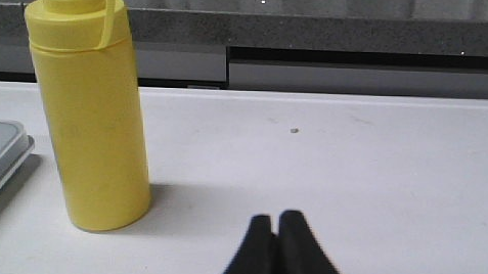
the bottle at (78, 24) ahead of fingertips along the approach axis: 20 centimetres.
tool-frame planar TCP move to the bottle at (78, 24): Left by 12 centimetres, then up by 2 centimetres.
